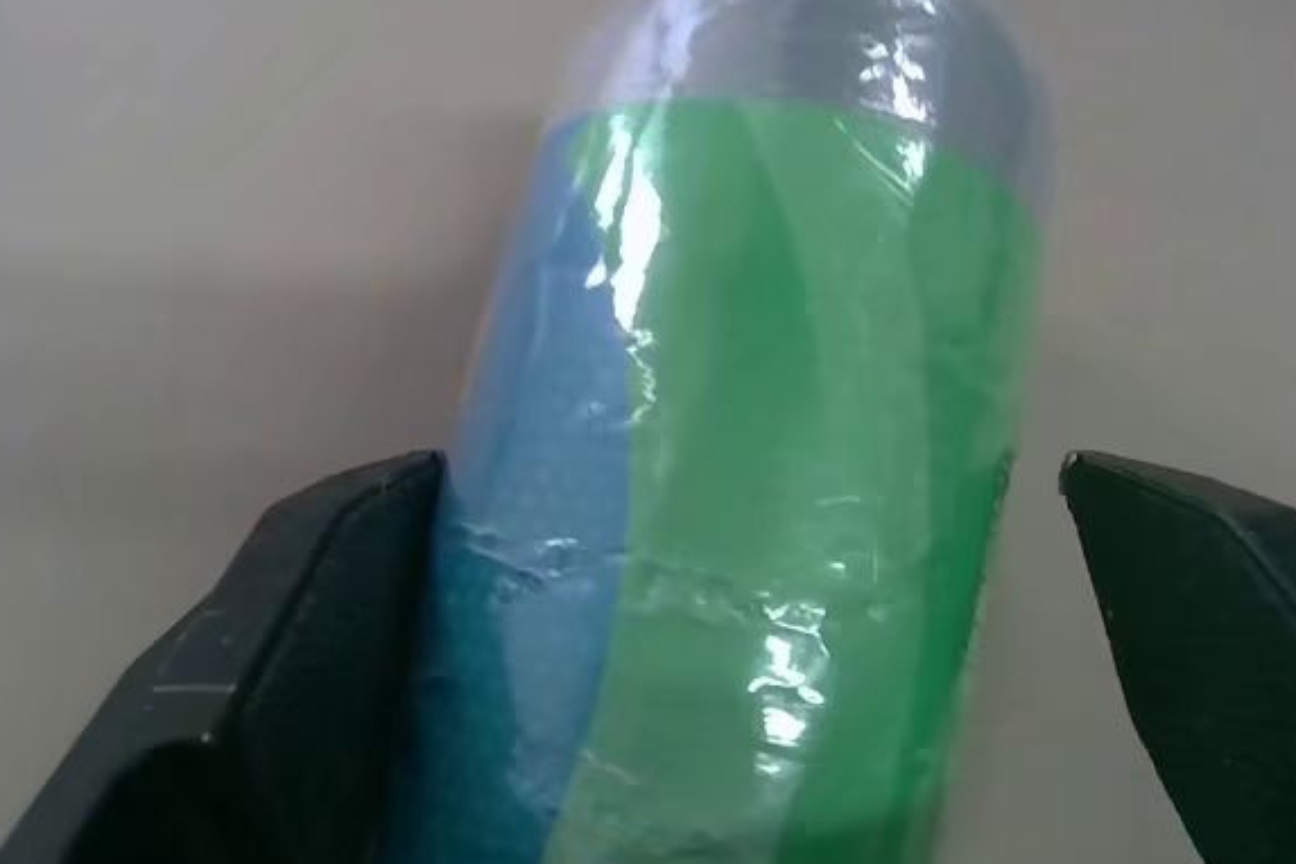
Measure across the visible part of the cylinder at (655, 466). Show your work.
True span ≈ 5.0 cm
Endpoints: (462, 429), (990, 532)
Span in the image = sqrt((990 - 462)^2 + (532 - 429)^2) = 538 px
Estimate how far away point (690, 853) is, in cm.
6.4
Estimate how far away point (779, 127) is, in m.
0.078
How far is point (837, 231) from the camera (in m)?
0.076
